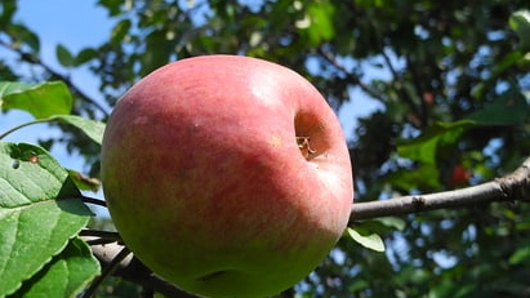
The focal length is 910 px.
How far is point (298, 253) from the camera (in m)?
0.260
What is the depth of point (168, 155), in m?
0.254
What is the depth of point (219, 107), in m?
0.257
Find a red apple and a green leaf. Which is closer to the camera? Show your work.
Red apple: at (227, 174), depth ~ 25.0 cm
Green leaf: at (23, 97), depth ~ 37.5 cm
Comparison: 25.0 < 37.5
Closer: red apple
